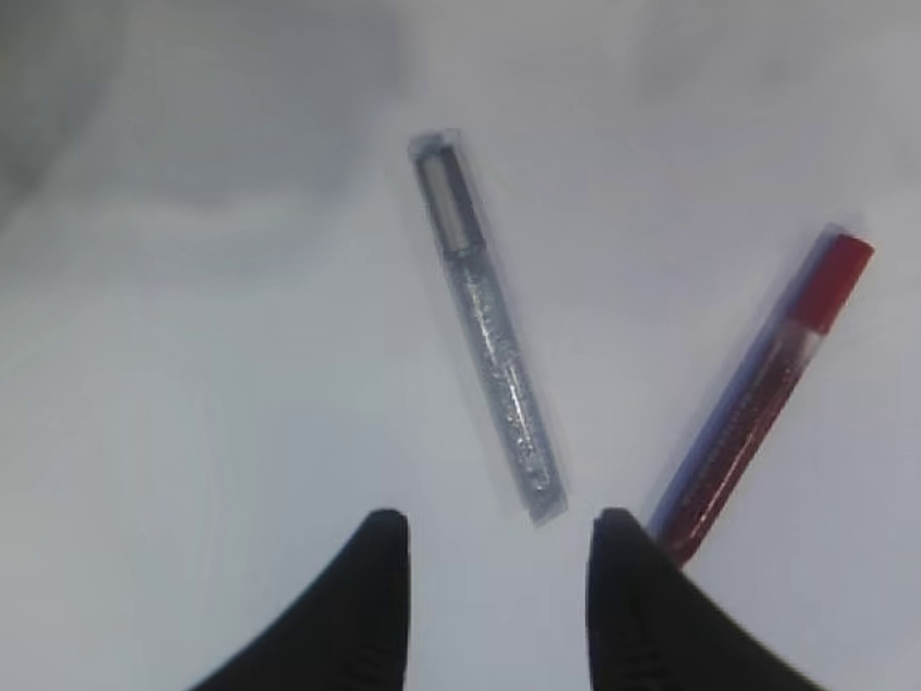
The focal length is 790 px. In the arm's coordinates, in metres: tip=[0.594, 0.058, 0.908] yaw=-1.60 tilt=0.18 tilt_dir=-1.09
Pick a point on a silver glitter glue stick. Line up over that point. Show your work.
Silver glitter glue stick: at (466, 259)
Where the gripper would land: (429, 337)
Gap right in the picture ≈ 0.011 m
Gap up in the picture ≈ 0.026 m
Picture right, in the arm's axes = (cos(yaw), sin(yaw)) = (cos(-1.60), sin(-1.60)) = (-0.029, -1.000)
Picture up, in the arm's axes = (-sin(yaw), cos(yaw)) = (1.000, -0.029)
Move = gap right · picture right + gap up · picture up = 0.011 · (-0.029, -1.000) + 0.026 · (1.000, -0.029) = (0.026, -0.012) m
Goal = tip + move = (0.594, 0.058) + (0.026, -0.012) = (0.620, 0.046) m
Distance to move = √(0.026² + (-0.012)²) = 0.029 m
Lined up before the move (within 0.02 m)? 0.029 ≥ 0.02, so no
